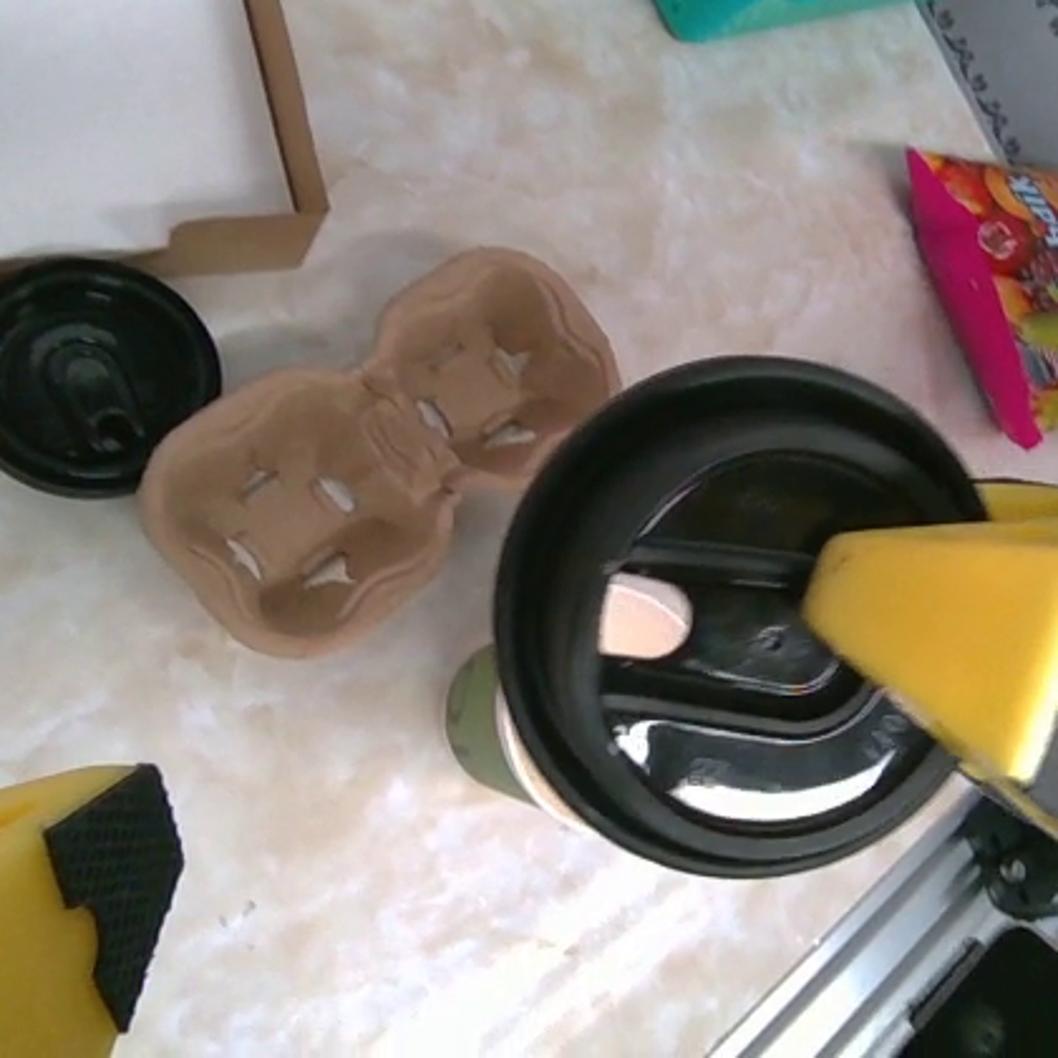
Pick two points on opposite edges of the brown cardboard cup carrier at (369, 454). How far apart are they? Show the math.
True size ≈ 21.2 cm
Edge pixels: (194, 591), (574, 296)
Size in pixels = √((574 − 194)² + (591 − 296)²) = 481 px
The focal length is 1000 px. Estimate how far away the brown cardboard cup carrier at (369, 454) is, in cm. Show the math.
Depth = focal length × true size / size in pixels = 1000 × 21.2 / 481 = 44.1 cm
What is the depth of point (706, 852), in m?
0.163
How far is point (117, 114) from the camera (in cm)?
41.0
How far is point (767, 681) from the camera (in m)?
0.161
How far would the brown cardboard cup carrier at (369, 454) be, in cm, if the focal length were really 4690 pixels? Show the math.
Depth = focal length × true size / size in pixels = 4690 × 21.2 / 481 = 206.7 cm
